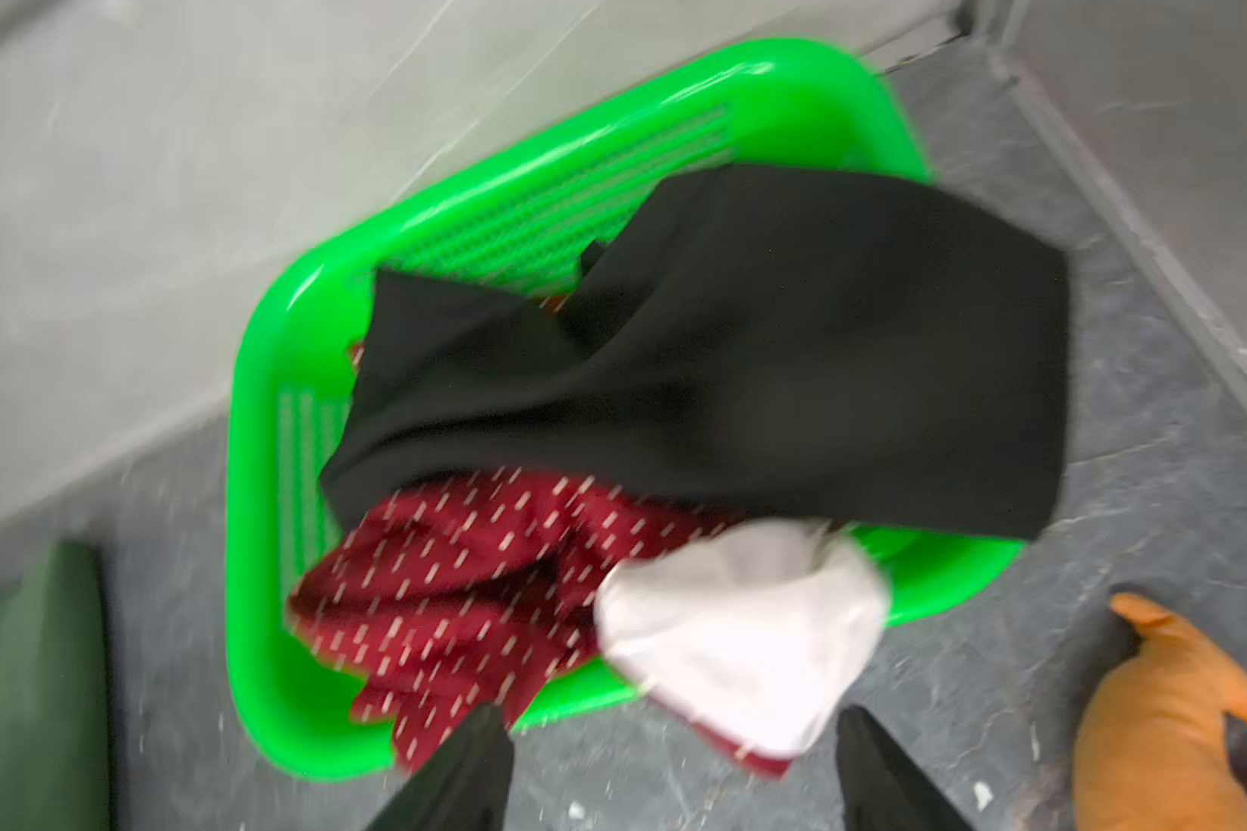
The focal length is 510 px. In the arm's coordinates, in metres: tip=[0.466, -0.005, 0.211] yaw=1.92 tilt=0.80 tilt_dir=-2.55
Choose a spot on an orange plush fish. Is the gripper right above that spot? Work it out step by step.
Orange plush fish: at (1170, 823)
Going straight down, the gripper lands at: (725, 686)
Gap right in the picture ≈ 0.150 m
Gap up in the picture ≈ -0.049 m
Picture right, in the arm's axes = (cos(yaw), sin(yaw)) = (cos(1.92), sin(1.92)) = (-0.342, 0.940)
Picture up, in the arm's axes = (-sin(yaw), cos(yaw)) = (-0.940, -0.342)
Move = gap right × picture right + gap up × picture up = 0.150 × (-0.342, 0.940) + (-0.049) × (-0.940, -0.342) = (-0.005, 0.158) m
New position = tip + move = (0.466, -0.005) + (-0.005, 0.158) = (0.461, 0.153) m
Distance to move = √((-0.005)² + 0.158²) = 0.158 m
Lined up (within 0.02 m)? 0.158 ≥ 0.02, so no
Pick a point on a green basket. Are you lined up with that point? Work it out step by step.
Green basket: at (781, 102)
Going straight down, the gripper lands at: (725, 686)
Gap right in the picture ≈ 0.026 m
Gap up in the picture ≈ 0.253 m
Picture right, in the arm's axes = (cos(yaw), sin(yaw)) = (cos(1.92), sin(1.92)) = (-0.342, 0.940)
Picture up, in the arm's axes = (-sin(yaw), cos(yaw)) = (-0.940, -0.342)
Move = gap right × picture right + gap up × picture up = 0.026 × (-0.342, 0.940) + 0.253 × (-0.940, -0.342) = (-0.247, -0.062) m
New position = tip + move = (0.466, -0.005) + (-0.247, -0.062) = (0.219, -0.067) m
Distance to move = √((-0.247)² + (-0.062)²) = 0.255 m
Lined up (within 0.02 m)? 0.255 ≥ 0.02, so no
